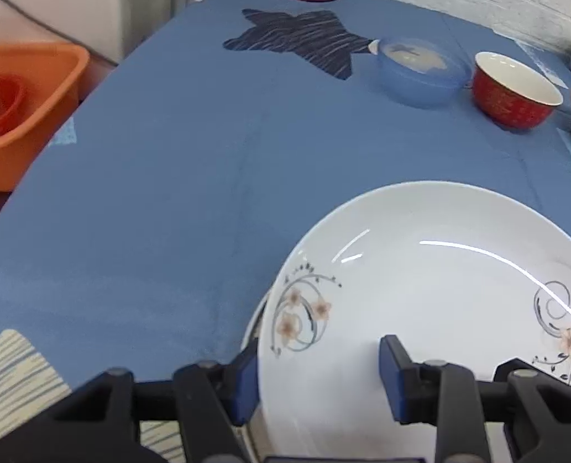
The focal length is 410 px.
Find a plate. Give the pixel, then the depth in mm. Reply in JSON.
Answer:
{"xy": [444, 276], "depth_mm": 177}

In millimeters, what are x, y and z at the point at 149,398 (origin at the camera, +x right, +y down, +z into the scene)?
(-34, 40, 90)

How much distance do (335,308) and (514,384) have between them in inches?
3.44

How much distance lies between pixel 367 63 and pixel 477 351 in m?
0.379

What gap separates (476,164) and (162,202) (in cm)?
26.6

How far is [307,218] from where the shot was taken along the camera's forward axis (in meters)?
0.274

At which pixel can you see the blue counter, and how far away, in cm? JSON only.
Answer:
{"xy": [140, 210], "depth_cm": 26.5}

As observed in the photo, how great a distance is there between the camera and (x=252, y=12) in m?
0.528

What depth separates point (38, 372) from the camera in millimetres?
185

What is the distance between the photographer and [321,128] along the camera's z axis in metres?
0.344

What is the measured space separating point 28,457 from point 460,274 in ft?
0.587

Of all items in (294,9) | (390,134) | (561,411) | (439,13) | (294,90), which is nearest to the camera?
(561,411)

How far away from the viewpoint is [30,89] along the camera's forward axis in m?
0.599

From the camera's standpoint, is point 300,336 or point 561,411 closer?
point 561,411

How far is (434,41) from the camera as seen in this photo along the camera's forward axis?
544mm

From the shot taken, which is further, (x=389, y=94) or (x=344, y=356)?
(x=389, y=94)

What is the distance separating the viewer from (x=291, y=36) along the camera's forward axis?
0.478m

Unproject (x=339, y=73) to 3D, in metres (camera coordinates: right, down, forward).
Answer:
(0.054, -0.171, 0.419)

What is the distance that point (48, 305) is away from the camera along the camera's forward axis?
0.212m
